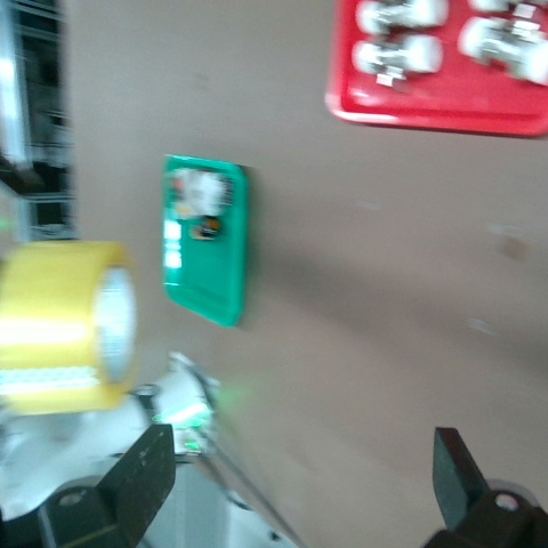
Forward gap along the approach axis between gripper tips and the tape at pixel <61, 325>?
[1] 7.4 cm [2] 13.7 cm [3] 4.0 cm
2
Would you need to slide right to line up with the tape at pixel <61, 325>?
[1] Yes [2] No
2
